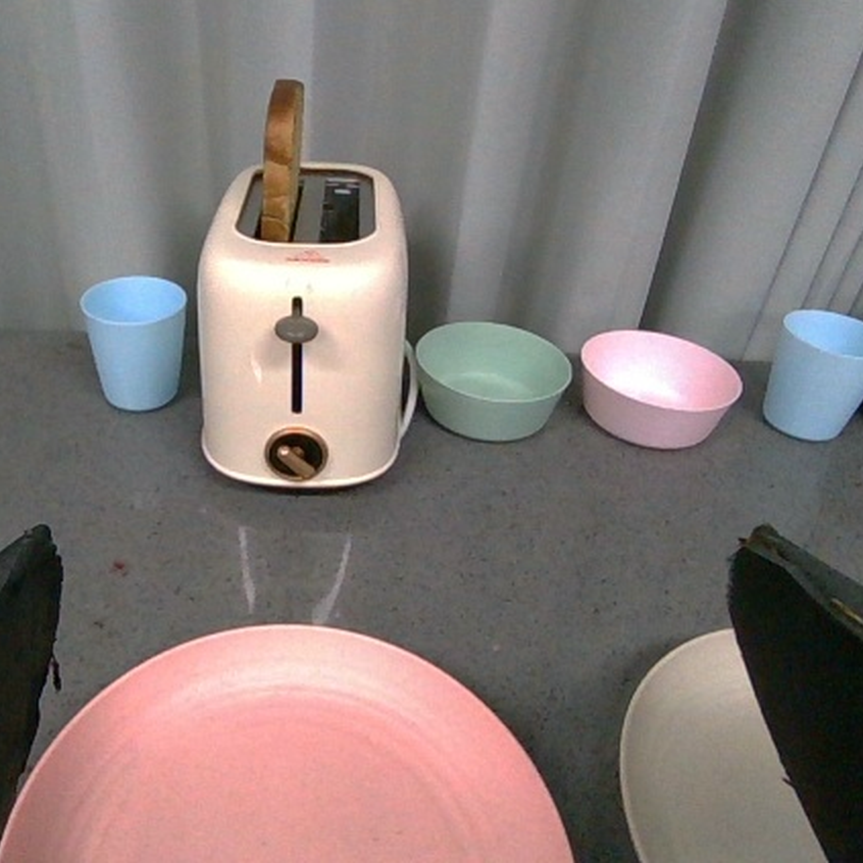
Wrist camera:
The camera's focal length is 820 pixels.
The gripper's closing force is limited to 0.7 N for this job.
Prompt: What about the pink plate located at (282, 751), within 70 centimeters of the jaw tips? Answer yes or no.
Response: yes

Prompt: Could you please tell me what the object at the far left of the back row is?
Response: A light blue cup

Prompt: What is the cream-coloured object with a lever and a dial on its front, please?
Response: A toaster

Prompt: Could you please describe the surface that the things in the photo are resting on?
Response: They are resting on a grey, speckled flat surface.

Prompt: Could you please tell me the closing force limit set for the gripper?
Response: The gripper's closing force is limited to 0.7 N.

